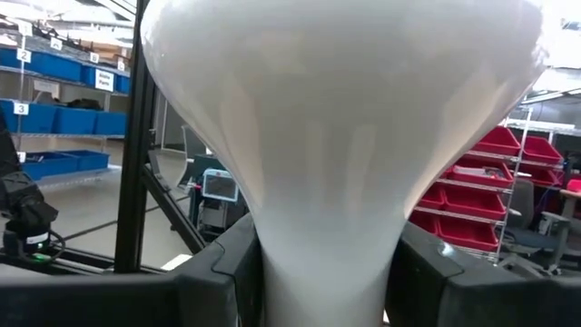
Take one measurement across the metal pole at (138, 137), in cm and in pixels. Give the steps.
Actual span ≈ 3.7 cm
Edge pixels: (125, 136), (148, 138)
Span in the image = √((148 - 125)² + (138 - 136)²) = 23 px
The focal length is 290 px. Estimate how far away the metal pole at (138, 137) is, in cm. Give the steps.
Depth = focal length · actual span / span in the image = 290 · 3.7 / 23 = 46.7 cm
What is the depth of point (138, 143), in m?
0.485
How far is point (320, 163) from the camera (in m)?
0.059
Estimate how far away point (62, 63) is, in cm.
290.7
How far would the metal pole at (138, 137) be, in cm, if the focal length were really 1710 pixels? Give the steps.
Depth = focal length · actual span / span in the image = 1710 · 3.7 / 23 = 275.1 cm
